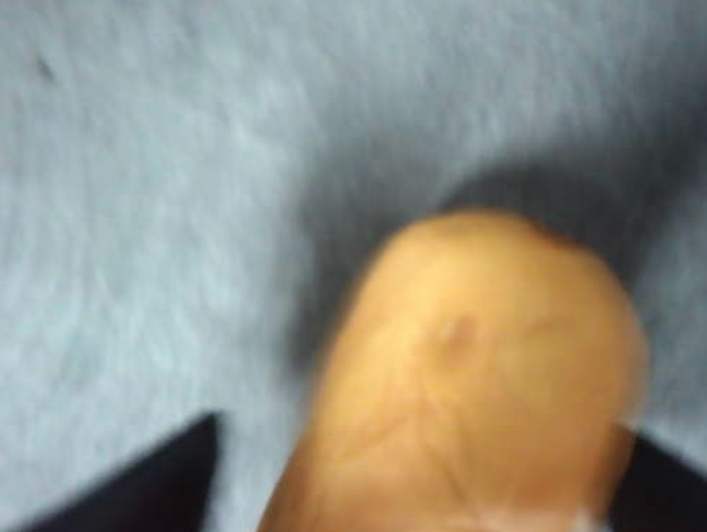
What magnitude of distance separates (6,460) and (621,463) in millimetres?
139

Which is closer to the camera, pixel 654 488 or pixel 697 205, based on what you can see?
pixel 654 488

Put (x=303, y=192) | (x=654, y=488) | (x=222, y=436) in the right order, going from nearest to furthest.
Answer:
(x=654, y=488) < (x=222, y=436) < (x=303, y=192)

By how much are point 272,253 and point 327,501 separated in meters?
0.06

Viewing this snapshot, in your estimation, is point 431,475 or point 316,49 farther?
point 316,49

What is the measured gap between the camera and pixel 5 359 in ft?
0.51

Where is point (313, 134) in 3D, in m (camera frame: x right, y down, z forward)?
(-0.008, -0.026, 0.128)

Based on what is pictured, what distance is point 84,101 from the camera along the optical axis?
0.14 meters

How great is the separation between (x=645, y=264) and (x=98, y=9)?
0.12 m

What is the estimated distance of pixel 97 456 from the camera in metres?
0.15

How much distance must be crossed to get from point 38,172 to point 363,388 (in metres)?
0.09

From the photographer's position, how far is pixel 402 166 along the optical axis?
4.94 inches

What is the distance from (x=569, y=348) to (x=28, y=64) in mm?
121

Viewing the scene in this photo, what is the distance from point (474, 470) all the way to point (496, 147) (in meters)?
0.06

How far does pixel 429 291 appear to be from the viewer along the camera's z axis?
93mm

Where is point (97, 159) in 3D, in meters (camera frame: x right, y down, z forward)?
(-0.053, -0.022, 0.140)

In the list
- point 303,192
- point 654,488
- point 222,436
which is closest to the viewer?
point 654,488

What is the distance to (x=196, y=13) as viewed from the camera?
0.13 m

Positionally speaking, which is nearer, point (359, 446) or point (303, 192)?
point (359, 446)

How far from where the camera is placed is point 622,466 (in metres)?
0.09

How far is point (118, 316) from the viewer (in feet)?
0.48

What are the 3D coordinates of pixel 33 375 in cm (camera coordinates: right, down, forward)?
(-7.2, 2.5, 15.4)

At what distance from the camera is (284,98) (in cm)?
12.8
